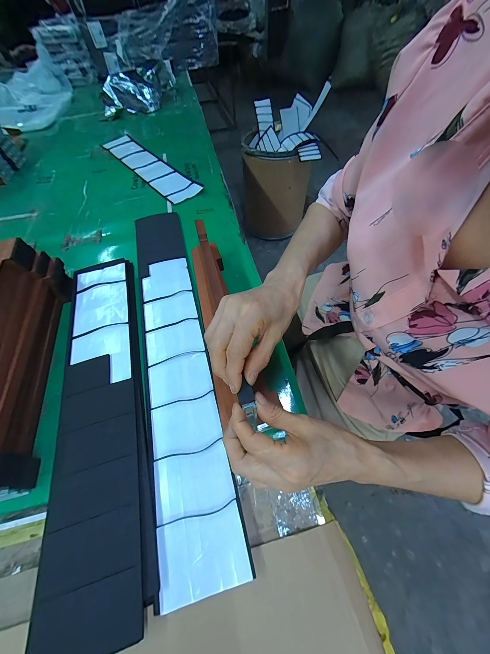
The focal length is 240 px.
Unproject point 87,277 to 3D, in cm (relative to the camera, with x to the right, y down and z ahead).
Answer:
(-29.7, -9.4, 45.1)

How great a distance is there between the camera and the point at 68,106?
1.00 meters

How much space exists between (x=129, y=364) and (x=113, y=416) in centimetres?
7.3

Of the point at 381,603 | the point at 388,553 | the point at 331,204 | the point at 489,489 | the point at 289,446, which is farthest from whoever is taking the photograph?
the point at 388,553

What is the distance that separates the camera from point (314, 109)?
1.17 metres

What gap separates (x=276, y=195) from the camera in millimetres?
1259

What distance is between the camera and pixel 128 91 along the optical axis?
91.5 centimetres

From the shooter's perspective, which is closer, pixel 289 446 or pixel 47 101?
pixel 289 446

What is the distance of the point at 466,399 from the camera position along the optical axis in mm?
170

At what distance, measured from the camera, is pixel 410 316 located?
0.20 metres

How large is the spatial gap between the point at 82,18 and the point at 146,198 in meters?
1.13

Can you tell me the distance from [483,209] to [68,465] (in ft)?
1.46

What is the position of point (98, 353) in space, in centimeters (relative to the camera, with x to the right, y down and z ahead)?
(-22.0, 3.9, 35.8)

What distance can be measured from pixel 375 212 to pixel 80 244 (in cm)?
58.8

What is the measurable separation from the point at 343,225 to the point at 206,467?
358mm

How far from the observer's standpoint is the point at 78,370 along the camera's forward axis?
1.133 ft

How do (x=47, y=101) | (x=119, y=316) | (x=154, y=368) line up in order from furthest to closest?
(x=47, y=101) → (x=119, y=316) → (x=154, y=368)

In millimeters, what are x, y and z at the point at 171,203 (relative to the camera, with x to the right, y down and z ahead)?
(-182, -306, 593)

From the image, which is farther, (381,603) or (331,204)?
(381,603)

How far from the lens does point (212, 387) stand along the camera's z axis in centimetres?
33.8

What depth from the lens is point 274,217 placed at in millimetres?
1773

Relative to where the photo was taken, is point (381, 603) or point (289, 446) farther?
point (381, 603)

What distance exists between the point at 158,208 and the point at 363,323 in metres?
0.55
